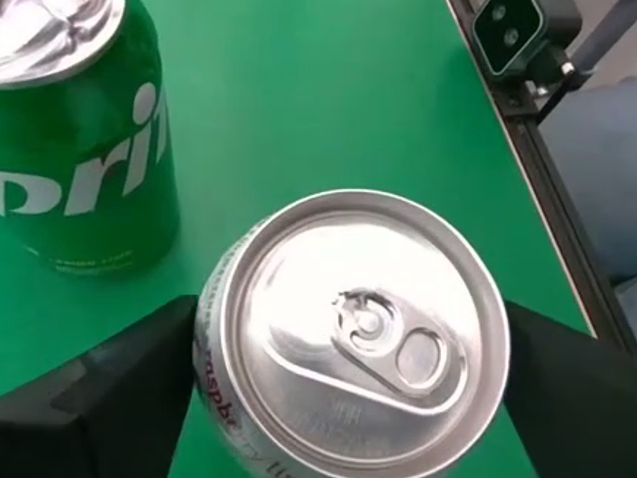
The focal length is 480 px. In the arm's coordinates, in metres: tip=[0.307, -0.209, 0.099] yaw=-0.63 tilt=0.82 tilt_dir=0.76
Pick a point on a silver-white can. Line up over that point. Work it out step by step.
Silver-white can: pixel (362, 332)
Going straight down, the gripper lands at: (343, 317)
Error right in the image ≈ -0.004 m
Error up in the image ≈ -0.009 m
Image right, in the arm's axes = (cos(yaw), sin(yaw)) = (cos(-0.63), sin(-0.63)) = (0.808, -0.589)
Image up, in the arm's axes = (-sin(yaw), cos(yaw)) = (0.589, 0.808)
Move = error right × image right + error up × image up = -0.004 × (0.808, -0.589) + (-0.009) × (0.589, 0.808) = (-0.009, -0.005) m
Goal = tip + move = (0.307, -0.209) + (-0.009, -0.005) = (0.298, -0.214) m
Distance to move = √((-0.009)² + (-0.005)²) = 0.010 m
Lined up before moving (within 0.02 m)? 0.010 < 0.02, so yes
